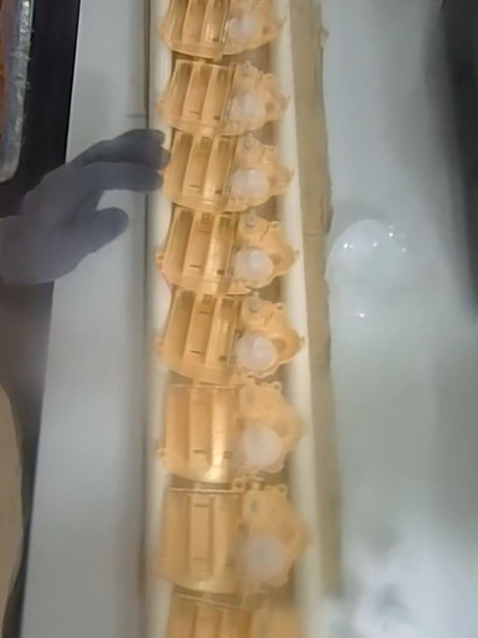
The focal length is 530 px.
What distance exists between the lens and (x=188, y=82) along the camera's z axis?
0.467 metres

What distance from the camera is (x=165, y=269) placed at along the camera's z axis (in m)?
0.413

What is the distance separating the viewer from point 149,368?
39.4 cm

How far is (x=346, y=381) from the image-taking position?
464mm

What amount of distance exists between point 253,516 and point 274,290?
0.171 metres

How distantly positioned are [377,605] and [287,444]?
5.23 inches

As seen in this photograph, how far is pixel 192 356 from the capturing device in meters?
0.401

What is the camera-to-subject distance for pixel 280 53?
1.589ft

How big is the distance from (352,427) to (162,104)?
31.4 centimetres

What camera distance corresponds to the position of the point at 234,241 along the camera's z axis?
0.431m

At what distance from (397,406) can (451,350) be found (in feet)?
0.207

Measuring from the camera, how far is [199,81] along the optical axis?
468 mm

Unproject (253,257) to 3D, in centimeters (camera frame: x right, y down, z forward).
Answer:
(0.5, -4.7, 41.9)

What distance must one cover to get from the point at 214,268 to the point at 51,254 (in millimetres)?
126

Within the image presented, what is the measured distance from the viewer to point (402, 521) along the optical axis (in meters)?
0.424

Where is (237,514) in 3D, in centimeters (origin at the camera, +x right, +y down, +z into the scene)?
(-0.7, 13.5, 37.1)

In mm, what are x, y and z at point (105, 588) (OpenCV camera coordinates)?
(-99, 192, 366)

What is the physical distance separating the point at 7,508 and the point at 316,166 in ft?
1.202
